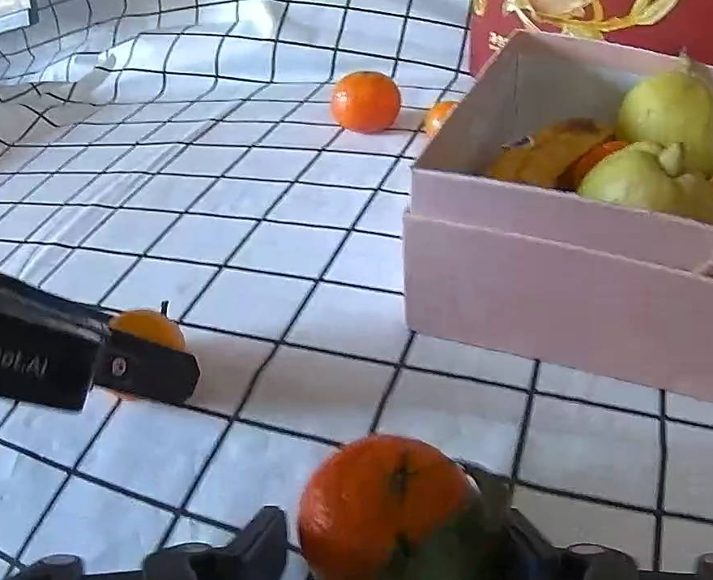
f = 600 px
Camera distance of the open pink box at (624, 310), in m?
It's roughly 0.180 m from the lens.
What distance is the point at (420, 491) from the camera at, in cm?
Close to 11.5 cm.
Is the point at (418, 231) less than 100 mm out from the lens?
No
